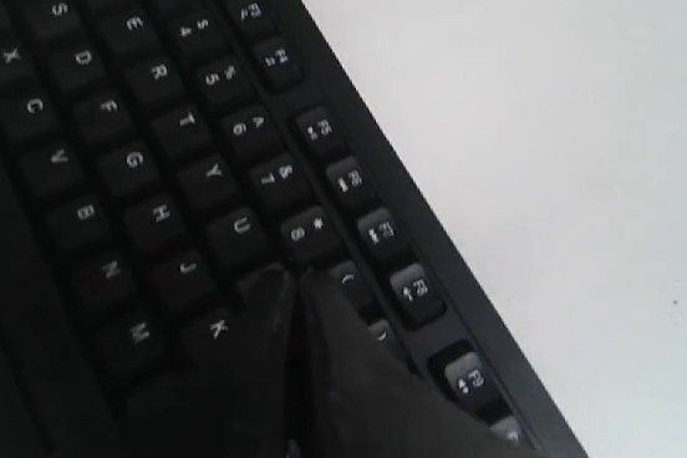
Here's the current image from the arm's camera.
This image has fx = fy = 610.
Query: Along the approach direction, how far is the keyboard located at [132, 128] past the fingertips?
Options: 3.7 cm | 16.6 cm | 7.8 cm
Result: 7.8 cm
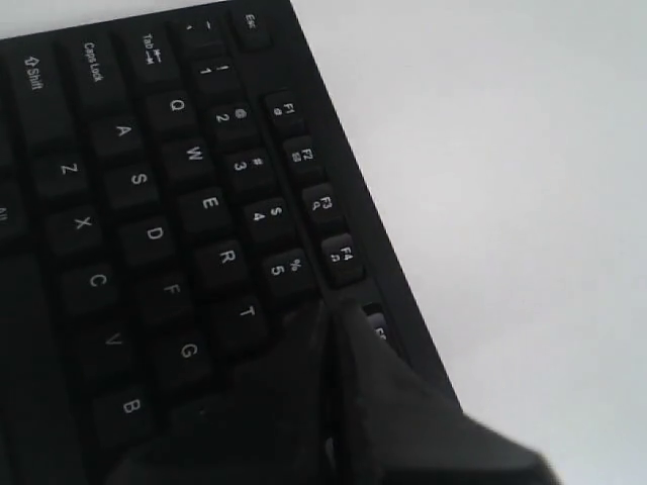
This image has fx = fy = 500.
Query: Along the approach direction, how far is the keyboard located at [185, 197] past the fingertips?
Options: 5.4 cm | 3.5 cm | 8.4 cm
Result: 5.4 cm
